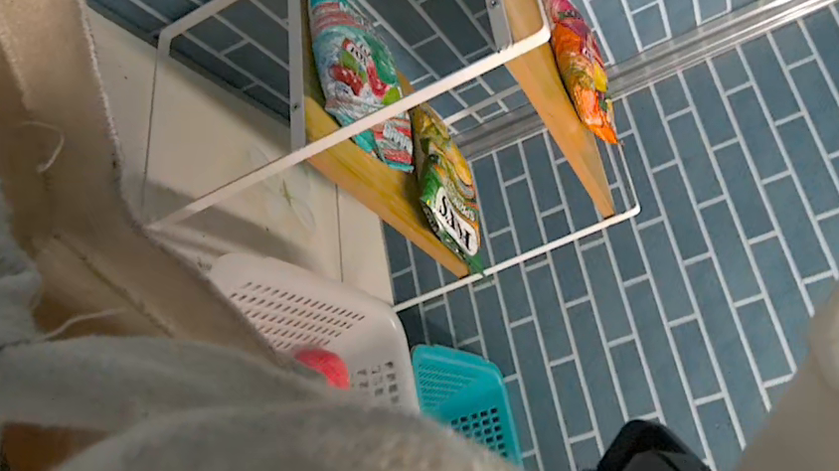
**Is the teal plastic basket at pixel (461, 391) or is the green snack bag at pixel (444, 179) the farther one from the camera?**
the teal plastic basket

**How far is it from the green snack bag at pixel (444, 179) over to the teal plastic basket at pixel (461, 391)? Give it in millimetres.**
330 millimeters

